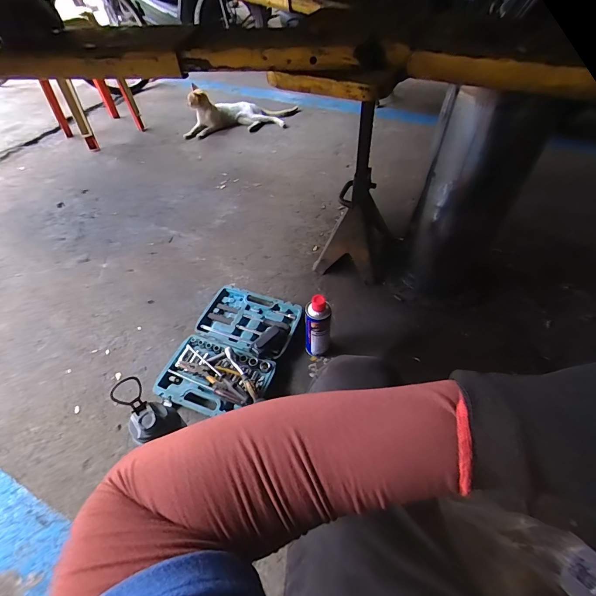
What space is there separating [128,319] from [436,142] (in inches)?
38.09

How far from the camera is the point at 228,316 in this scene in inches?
39.80

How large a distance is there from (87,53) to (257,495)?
0.81 metres

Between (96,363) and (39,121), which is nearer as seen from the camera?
(96,363)

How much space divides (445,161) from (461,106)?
125mm

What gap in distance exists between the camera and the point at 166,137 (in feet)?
5.68

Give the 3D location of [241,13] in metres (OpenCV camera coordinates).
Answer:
(-0.376, -1.880, 2.289)

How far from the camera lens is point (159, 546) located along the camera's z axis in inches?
6.42

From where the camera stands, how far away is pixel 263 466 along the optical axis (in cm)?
18.8

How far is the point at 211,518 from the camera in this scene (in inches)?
6.99

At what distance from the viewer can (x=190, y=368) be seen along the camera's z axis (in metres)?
0.89

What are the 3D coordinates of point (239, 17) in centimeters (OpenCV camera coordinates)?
(-37.9, -182.5, 225.0)

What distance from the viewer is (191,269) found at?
1.17 m

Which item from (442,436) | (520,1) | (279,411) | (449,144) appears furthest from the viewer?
(520,1)

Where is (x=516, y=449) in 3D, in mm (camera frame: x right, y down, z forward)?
(105, 73, 167)

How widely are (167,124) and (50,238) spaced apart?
0.88 m

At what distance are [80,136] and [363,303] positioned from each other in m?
1.65

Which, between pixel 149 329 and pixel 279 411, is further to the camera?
pixel 149 329

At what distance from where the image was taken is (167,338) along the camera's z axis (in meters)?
1.00

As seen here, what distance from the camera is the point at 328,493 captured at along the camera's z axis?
0.605 feet

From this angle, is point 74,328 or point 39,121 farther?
point 39,121

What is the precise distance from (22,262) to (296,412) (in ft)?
4.64

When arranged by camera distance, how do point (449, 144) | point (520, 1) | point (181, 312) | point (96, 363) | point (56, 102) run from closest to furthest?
point (449, 144)
point (96, 363)
point (181, 312)
point (520, 1)
point (56, 102)
